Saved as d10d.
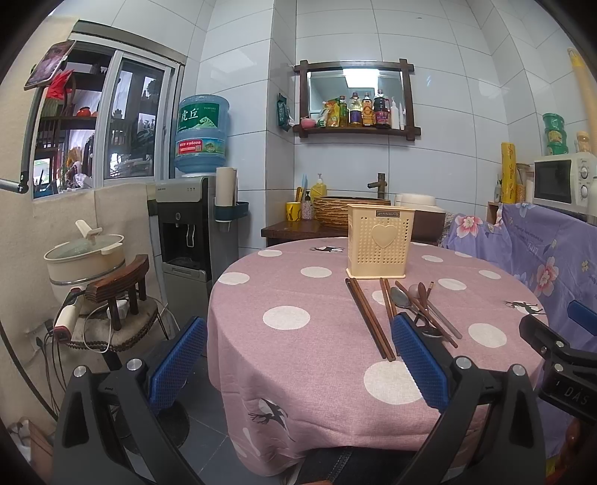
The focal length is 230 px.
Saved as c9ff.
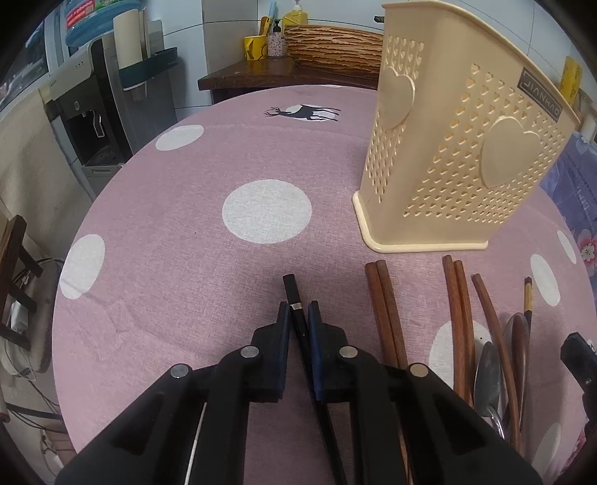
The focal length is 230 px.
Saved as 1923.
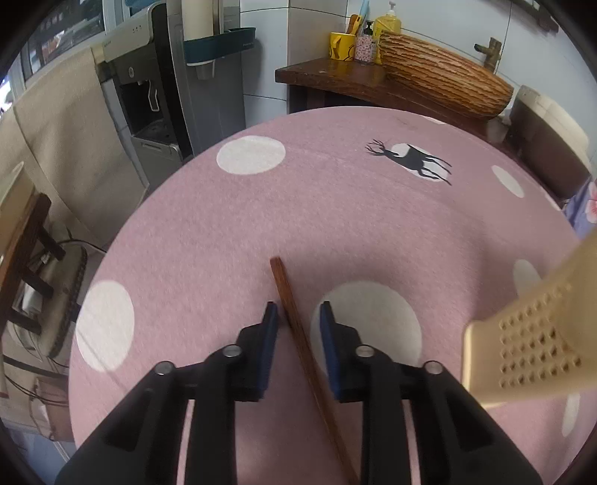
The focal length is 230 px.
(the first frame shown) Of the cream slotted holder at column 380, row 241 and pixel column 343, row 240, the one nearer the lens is the cream slotted holder at column 380, row 241.
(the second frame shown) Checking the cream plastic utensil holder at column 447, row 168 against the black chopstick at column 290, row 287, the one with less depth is the cream plastic utensil holder.
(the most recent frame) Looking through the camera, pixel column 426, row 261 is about 0.151m away.
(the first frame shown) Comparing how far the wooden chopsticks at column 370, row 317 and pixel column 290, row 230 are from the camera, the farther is pixel column 290, row 230.
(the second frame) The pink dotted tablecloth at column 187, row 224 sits 0.166m from the camera.
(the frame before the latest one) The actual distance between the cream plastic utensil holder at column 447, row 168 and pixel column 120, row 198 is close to 0.284m.
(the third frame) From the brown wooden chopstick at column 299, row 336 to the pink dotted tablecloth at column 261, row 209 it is 0.098m.
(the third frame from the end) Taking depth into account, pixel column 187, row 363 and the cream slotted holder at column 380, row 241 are 0.438m apart.
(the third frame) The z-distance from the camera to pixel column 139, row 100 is 0.456m.
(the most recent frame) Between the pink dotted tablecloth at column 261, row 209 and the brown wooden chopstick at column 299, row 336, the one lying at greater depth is the pink dotted tablecloth.
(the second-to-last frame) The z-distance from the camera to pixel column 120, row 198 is 0.185m.
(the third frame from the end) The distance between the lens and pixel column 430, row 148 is 1.115m.
